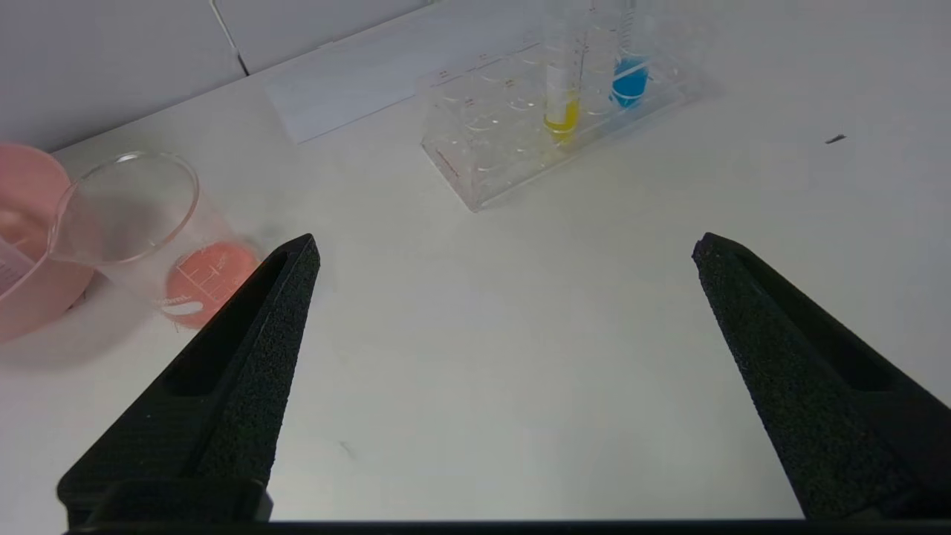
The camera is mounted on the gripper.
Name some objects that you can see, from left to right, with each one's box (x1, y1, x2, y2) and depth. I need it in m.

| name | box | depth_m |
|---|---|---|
| pink plastic container | [0, 144, 94, 342] | 0.356 |
| clear glass beaker | [49, 152, 259, 328] | 0.329 |
| white paper sheet | [265, 0, 539, 143] | 0.460 |
| clear test tube | [543, 0, 589, 142] | 0.323 |
| clear test tube | [612, 0, 650, 108] | 0.402 |

